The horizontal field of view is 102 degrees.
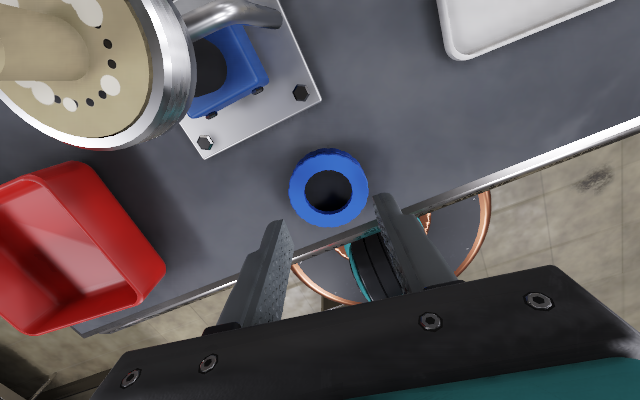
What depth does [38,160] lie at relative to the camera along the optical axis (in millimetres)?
205

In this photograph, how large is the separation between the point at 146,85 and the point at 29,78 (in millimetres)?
21

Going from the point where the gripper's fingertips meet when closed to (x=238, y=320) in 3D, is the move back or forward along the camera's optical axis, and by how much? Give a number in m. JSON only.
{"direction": "back", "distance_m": 0.065}

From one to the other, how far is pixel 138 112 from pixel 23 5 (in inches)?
1.23

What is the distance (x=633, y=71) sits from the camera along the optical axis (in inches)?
6.80

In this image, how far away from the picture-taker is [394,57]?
172 millimetres

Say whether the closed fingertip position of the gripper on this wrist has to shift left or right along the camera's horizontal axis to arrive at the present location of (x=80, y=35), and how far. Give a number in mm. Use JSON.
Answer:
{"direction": "left", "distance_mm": 65}

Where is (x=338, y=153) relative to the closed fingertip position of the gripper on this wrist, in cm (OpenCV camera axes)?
(0.6, -4.5, 3.2)

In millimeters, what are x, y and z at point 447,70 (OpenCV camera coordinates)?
(85, -86, 174)

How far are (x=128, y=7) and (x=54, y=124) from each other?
0.128 feet

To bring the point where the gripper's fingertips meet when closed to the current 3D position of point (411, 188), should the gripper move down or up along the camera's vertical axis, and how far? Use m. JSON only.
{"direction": "up", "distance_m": 0.022}

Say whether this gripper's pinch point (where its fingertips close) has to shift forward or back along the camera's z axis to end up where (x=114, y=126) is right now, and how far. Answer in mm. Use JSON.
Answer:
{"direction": "back", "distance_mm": 80}

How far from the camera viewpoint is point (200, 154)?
19.5cm

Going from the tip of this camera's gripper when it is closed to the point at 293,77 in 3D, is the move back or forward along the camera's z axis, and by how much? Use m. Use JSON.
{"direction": "forward", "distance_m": 0.020}

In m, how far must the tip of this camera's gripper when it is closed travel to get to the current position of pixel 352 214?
0.05

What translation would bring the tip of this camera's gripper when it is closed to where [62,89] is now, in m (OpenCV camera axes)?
(-0.074, -0.042, -0.084)

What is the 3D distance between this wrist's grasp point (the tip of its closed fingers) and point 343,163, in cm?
5.1

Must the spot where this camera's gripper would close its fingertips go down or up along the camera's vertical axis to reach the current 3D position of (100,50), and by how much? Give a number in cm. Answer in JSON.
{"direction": "up", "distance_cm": 5.0}

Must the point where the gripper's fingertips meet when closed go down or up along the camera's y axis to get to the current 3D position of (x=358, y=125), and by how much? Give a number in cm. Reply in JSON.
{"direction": "up", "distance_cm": 6.7}

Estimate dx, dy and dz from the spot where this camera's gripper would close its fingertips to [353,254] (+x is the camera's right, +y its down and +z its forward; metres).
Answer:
(0.053, 0.085, 0.317)
